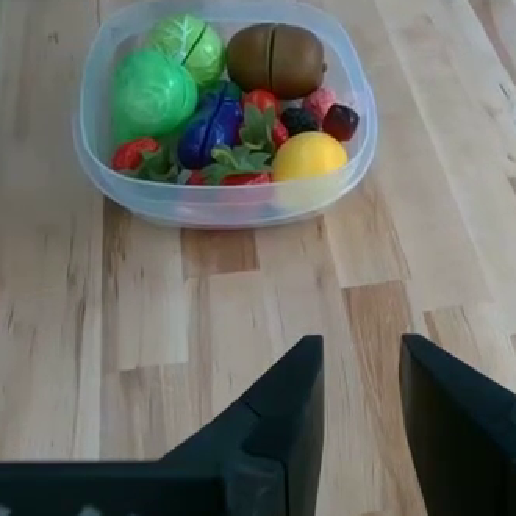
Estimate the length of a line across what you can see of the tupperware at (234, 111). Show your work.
Physical size ≈ 17.1 cm
Opposite edges: (77, 111), (376, 111)
Size in the image = 376 - 77 = 299 px
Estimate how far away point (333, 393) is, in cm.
26.4
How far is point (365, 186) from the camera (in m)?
0.336
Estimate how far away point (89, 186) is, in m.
0.312
